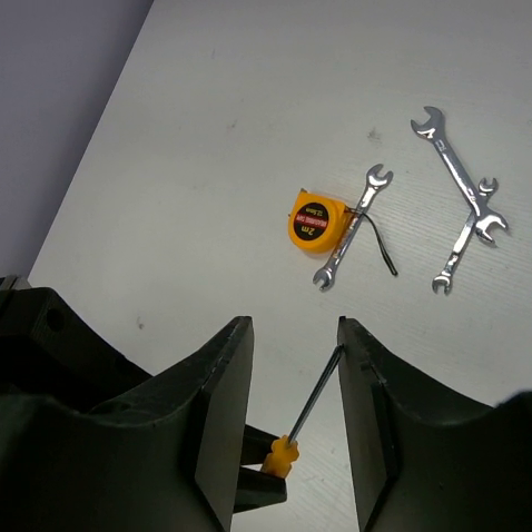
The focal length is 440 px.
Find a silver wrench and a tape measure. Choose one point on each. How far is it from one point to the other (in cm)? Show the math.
Silver wrench: pixel (377, 183), depth: about 42.4 cm
Tape measure: pixel (317, 223), depth: about 42.7 cm
Difference in the image plane: about 6.9 cm
Depth difference = 42.7 - 42.4 = 0.3 cm
Total distance = sqrt(difference in the image plane^2 + depth difference^2) = sqrt(6.9^2 + 0.3^2) = 6.9 cm
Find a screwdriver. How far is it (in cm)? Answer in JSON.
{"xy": [278, 462], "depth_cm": 17.4}
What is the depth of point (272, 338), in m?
0.446
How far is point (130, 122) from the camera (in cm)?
65.9
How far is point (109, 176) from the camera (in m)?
0.652
